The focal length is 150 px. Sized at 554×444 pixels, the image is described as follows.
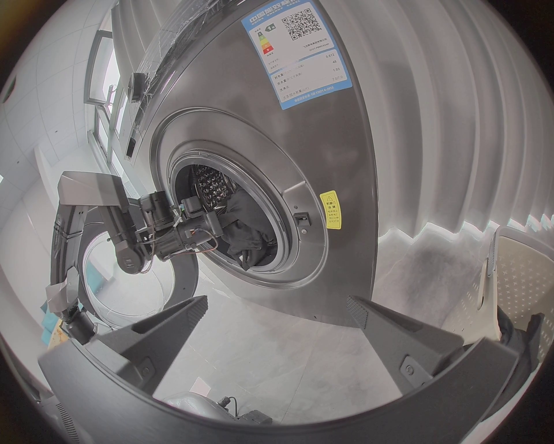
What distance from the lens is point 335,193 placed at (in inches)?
6.20

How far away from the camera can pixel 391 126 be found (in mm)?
393

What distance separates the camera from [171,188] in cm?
30.6

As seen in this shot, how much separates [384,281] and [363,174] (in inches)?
21.99

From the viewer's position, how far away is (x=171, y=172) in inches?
10.59

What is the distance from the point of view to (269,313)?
1.881ft

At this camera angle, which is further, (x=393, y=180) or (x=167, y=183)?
(x=393, y=180)

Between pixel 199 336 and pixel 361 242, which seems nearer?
pixel 361 242

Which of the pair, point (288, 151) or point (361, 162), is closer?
point (361, 162)

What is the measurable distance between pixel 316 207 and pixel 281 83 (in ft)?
0.46

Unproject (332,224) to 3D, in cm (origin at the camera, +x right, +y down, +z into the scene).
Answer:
(7.0, 0.3, 18.4)

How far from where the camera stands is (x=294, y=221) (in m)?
0.22

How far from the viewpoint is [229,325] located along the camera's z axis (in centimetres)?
58.0

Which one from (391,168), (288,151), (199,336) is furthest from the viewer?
(199,336)

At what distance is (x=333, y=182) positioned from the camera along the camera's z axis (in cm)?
15.0

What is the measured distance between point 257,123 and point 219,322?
790 millimetres

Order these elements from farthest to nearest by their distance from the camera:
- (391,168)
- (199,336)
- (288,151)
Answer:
(199,336)
(391,168)
(288,151)

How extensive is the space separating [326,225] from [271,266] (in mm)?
190

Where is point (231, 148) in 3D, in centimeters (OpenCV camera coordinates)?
(-6.2, -9.8, 18.3)

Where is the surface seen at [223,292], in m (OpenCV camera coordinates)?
(-0.297, 0.392, 0.752)

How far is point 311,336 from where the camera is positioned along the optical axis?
439 mm

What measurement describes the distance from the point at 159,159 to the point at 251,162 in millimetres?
247

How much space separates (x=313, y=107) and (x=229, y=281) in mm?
611
